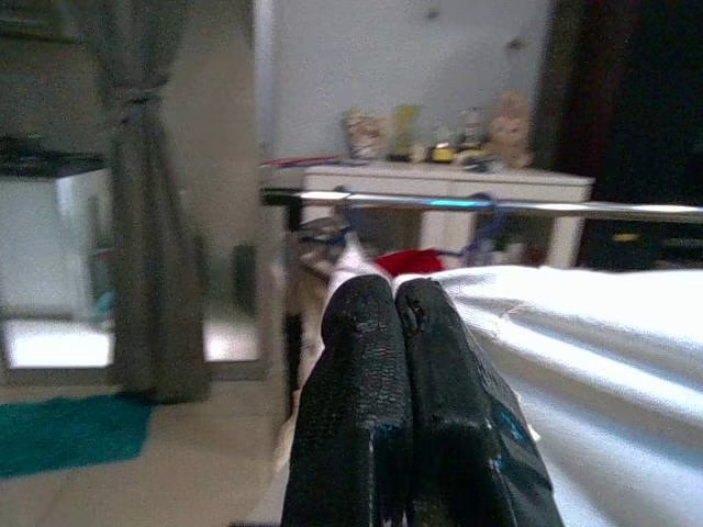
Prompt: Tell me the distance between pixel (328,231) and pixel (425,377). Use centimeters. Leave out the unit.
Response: 59.5

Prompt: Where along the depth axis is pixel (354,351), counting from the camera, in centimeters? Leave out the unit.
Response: 6.7

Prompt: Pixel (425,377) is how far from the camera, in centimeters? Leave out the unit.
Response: 6.5

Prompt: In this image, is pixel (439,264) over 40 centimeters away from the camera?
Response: yes

